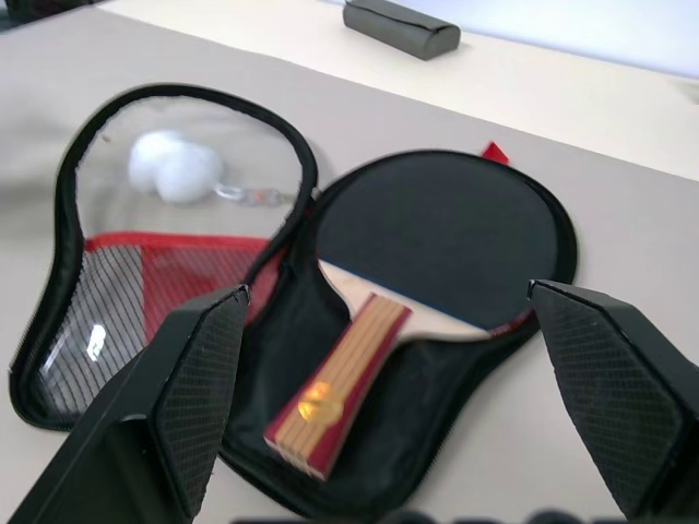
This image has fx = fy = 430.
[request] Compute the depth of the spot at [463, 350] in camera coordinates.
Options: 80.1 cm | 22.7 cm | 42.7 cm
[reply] 22.7 cm
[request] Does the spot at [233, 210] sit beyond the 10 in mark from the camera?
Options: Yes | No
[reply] Yes
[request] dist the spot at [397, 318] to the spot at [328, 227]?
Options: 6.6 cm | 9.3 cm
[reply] 9.3 cm
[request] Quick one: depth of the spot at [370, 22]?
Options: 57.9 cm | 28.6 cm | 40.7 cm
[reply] 57.9 cm
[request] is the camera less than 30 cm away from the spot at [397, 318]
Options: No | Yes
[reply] Yes
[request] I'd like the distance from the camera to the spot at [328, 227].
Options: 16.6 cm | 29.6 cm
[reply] 29.6 cm
